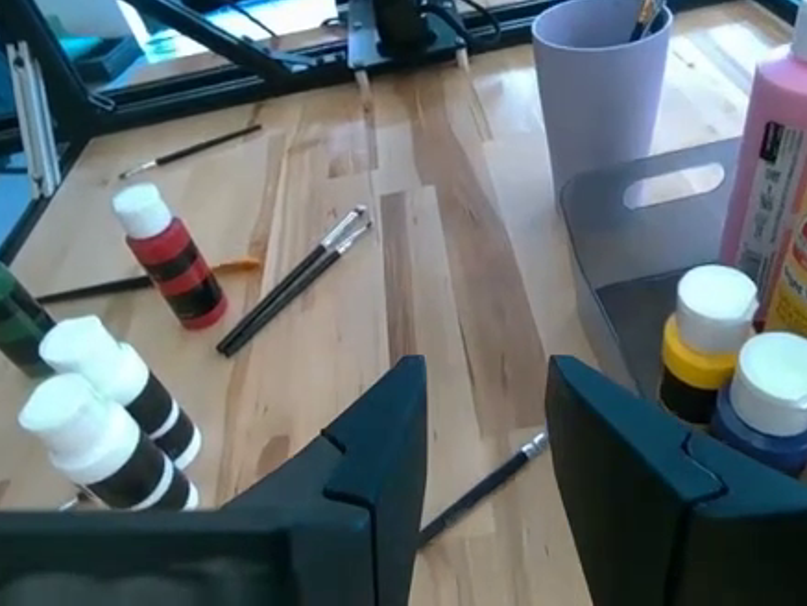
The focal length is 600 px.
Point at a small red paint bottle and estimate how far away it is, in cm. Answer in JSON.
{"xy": [161, 244], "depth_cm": 34.7}
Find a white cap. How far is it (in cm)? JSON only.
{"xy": [782, 383], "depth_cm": 18.0}
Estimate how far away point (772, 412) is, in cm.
18.3
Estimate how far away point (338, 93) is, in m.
0.611
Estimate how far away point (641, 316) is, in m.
0.336
